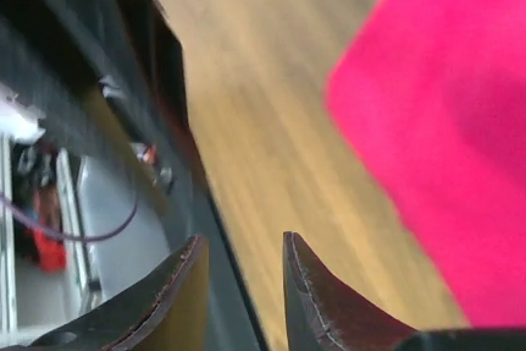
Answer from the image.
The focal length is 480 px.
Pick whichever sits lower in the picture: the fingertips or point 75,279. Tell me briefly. Point 75,279 is lower in the picture.
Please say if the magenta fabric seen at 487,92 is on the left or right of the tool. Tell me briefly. From what I can see, right.
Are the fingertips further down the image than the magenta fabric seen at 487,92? Yes.
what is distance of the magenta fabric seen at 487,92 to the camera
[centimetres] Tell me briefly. 21.1 centimeters or so.
